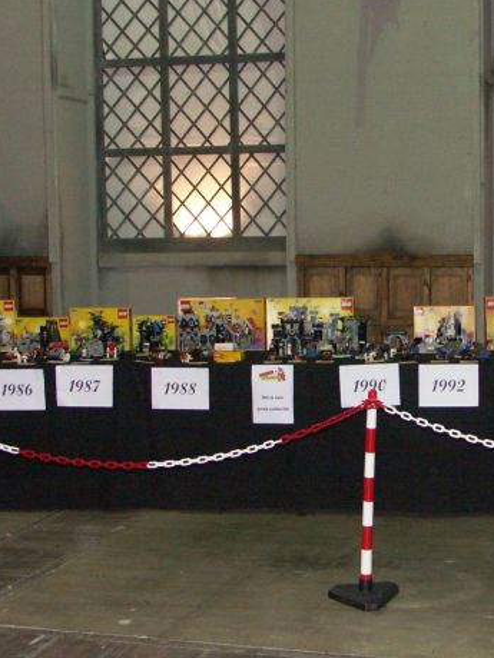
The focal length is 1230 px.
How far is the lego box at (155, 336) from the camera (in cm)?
693.0
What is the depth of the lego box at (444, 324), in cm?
681.0
